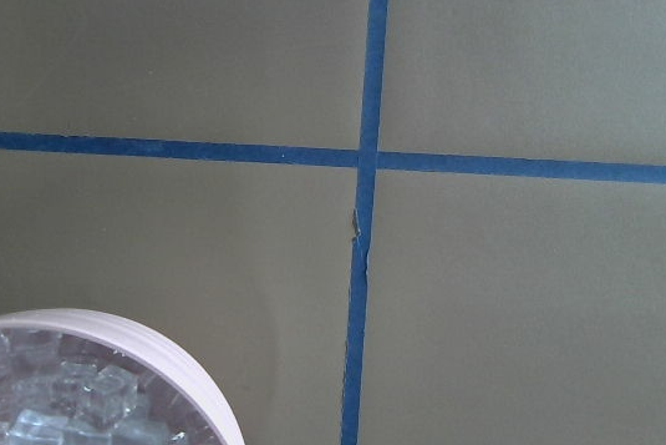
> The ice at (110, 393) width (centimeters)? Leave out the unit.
2.6
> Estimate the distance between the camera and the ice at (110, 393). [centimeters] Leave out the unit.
28.9
